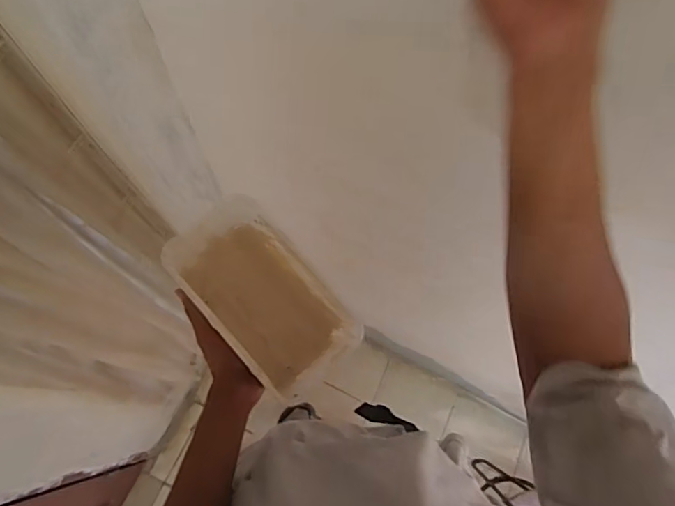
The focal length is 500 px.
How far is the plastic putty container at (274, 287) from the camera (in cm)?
61.8
